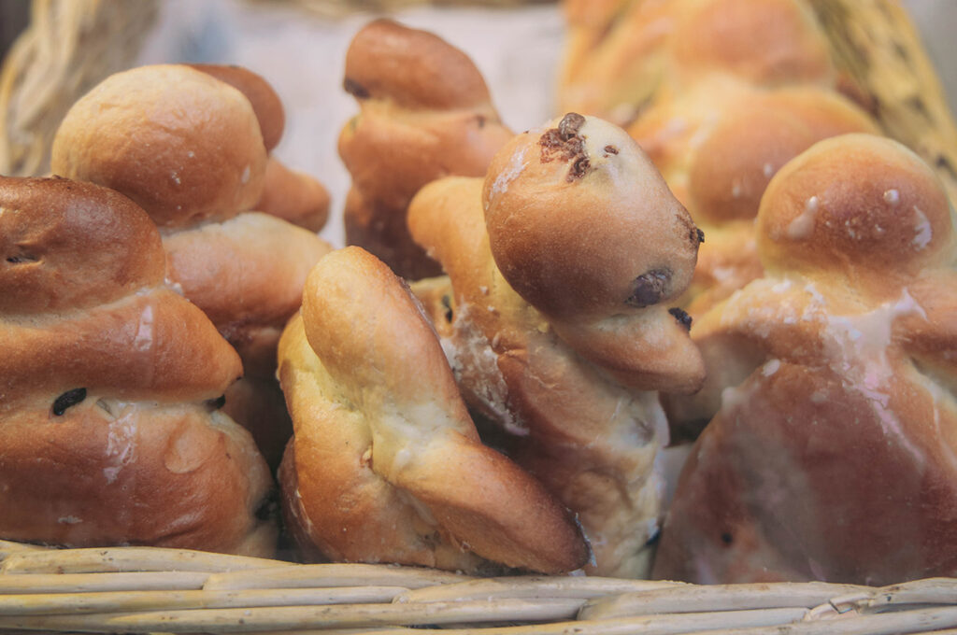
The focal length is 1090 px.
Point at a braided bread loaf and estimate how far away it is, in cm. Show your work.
Position in the image: (569, 316)
Opposite edges: (531, 132), (623, 576)
Span in pixels = sqrt((623 - 531)^2 + (576 - 132)^2) = 453 px
Physical span: about 13.5 cm
Depth = focal length * physical span / span in pixels = 1090 * 13.5 / 453 = 32.5 cm
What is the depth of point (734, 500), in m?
0.358
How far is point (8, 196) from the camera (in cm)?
30.4
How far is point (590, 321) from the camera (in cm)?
31.7
